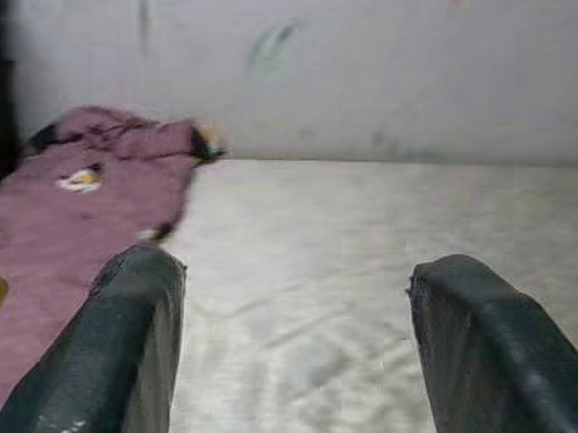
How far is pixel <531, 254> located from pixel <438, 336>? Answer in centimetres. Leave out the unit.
93.5
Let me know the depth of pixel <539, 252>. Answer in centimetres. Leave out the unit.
95.3
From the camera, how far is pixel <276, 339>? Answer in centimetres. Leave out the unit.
73.2
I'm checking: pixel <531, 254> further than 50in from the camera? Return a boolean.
false
